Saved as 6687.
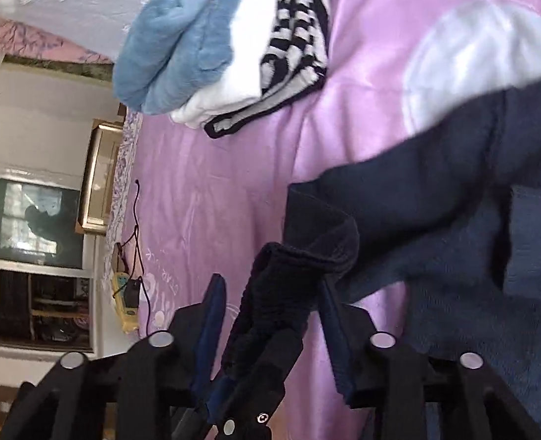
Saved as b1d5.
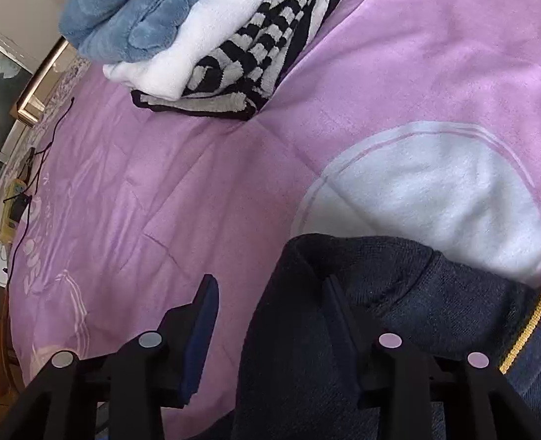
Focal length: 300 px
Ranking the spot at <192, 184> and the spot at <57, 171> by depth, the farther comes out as the spot at <57, 171>.
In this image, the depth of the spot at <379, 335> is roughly 8cm.
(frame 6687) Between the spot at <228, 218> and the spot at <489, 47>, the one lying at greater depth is the spot at <228, 218>.
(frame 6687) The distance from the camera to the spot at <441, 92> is 18cm.
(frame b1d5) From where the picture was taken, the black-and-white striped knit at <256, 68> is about 23cm away.
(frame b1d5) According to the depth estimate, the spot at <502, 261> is 12cm from the camera.
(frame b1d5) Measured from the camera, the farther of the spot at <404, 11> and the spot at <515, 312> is the spot at <404, 11>.
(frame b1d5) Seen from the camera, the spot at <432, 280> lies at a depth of 13cm.
